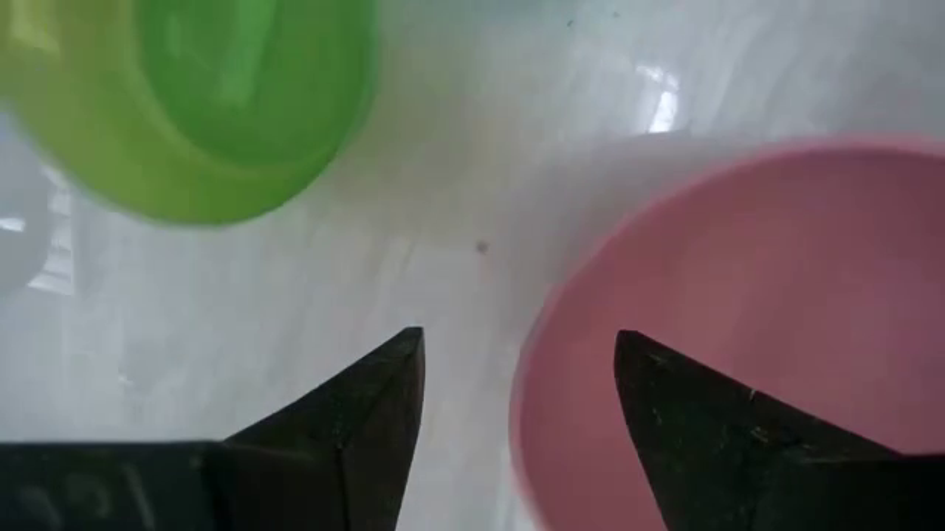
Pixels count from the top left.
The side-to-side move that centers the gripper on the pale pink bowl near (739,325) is 93 mm to the right.
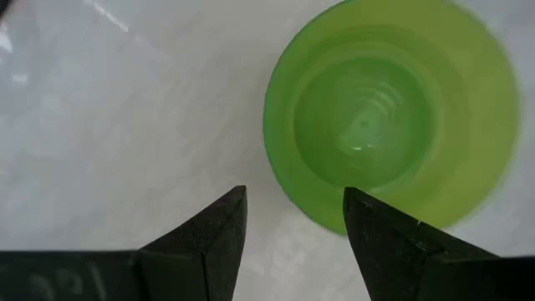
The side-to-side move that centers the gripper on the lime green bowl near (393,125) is 65 mm to the right.
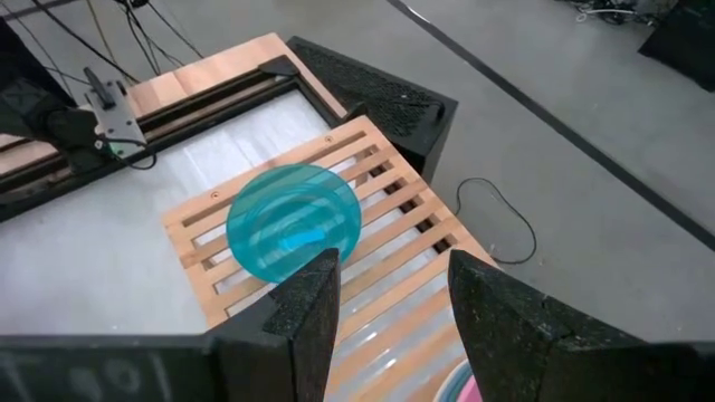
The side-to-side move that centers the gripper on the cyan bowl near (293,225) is 75 mm to the left.
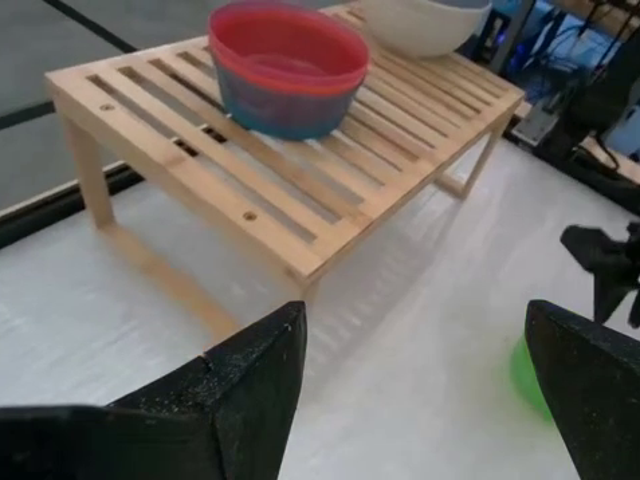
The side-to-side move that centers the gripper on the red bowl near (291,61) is 84 mm to the left.
